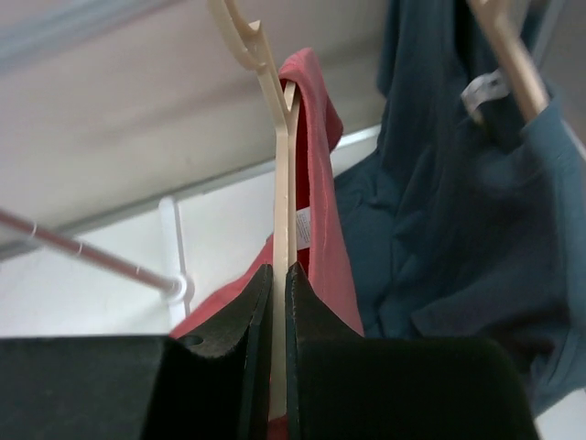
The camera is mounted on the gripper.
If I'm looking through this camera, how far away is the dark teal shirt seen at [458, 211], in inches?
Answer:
~15 in
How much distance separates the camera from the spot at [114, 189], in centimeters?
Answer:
~73 cm
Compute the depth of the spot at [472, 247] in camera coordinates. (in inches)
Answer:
~14 in
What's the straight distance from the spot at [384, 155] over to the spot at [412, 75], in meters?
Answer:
~0.16 m
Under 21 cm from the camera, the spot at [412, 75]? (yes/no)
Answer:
no
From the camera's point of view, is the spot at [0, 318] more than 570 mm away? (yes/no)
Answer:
yes
